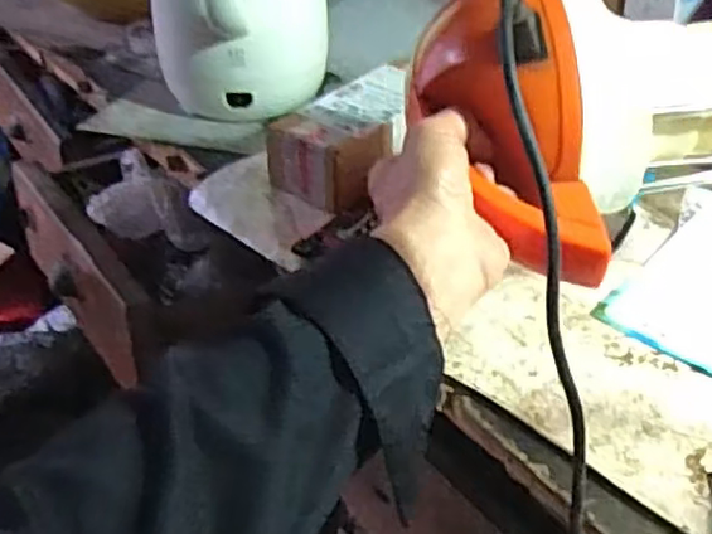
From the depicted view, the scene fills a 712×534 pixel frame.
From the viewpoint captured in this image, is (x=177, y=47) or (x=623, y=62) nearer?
(x=623, y=62)

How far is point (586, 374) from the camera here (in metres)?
0.53

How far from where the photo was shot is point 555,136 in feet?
1.43

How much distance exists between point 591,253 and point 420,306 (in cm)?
10.5

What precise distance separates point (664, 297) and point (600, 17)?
22.4 centimetres

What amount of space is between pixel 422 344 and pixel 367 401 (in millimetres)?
41

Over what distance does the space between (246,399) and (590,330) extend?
0.984ft

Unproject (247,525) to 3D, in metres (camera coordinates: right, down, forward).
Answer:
(-0.040, 0.097, 0.324)

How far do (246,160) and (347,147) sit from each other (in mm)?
131

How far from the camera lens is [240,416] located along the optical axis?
33.6cm

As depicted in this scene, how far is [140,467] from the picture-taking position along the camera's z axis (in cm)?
31.7

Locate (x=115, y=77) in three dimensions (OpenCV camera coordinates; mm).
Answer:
(-265, -211, 922)

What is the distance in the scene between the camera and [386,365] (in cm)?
36.5

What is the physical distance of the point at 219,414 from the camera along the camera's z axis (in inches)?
13.08

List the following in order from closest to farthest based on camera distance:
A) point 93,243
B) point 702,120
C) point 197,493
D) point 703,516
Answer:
point 197,493 → point 703,516 → point 702,120 → point 93,243

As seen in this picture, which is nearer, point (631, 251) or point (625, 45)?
point (625, 45)

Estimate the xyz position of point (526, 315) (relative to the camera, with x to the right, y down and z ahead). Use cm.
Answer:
(11.9, 3.4, 57.4)

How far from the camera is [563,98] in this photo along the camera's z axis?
1.410ft

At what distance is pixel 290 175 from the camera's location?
691 mm

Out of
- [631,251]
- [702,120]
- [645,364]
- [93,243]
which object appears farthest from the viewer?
[93,243]

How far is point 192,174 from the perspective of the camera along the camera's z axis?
2.476 ft

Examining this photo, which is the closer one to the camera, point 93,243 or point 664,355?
point 664,355
